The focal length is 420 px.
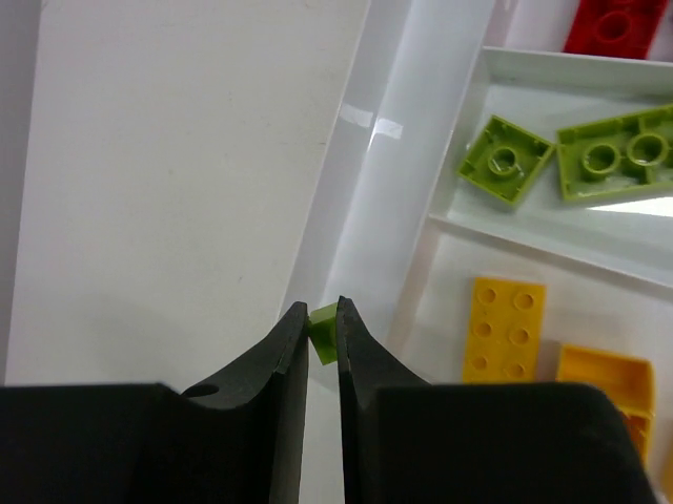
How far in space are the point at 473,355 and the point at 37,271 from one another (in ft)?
1.507

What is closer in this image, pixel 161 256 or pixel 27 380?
pixel 161 256

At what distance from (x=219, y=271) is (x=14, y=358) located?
1.081 ft

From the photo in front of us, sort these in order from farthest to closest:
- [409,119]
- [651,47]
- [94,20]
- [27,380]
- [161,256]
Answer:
[27,380]
[94,20]
[161,256]
[409,119]
[651,47]

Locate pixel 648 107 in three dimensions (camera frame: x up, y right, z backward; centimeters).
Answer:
(6.5, 13.7, -18.1)

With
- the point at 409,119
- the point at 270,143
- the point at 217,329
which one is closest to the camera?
the point at 409,119

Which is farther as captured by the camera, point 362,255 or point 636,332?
point 362,255

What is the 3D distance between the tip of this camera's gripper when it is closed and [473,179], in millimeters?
103

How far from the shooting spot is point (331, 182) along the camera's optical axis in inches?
9.03

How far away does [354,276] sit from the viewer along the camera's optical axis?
0.832 feet

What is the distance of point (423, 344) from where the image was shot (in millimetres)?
230

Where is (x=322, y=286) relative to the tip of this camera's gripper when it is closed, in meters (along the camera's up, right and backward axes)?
(0.000, -0.005, -0.110)

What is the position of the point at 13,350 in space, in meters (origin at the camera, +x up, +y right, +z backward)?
(-0.107, -0.367, -0.463)

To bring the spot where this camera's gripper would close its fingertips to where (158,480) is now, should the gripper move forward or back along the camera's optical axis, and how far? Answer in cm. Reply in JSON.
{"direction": "back", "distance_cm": 11.4}

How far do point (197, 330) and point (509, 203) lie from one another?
0.803 feet

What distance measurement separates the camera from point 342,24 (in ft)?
0.867

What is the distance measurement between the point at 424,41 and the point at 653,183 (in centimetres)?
14.0

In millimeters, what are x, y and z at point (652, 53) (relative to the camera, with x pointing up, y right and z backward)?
(88, 137, -180)

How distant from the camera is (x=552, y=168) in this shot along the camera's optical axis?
199mm

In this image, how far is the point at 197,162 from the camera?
32.6 centimetres

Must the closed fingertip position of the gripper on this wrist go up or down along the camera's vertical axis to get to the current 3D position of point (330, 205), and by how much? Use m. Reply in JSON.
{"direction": "up", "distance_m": 0.047}

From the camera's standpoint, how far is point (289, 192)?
0.281m

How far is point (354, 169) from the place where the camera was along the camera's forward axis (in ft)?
0.813

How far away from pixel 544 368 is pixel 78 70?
0.483 meters

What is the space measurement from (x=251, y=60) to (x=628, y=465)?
324 mm

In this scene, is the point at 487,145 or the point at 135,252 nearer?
the point at 487,145

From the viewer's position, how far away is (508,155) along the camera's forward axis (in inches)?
7.58
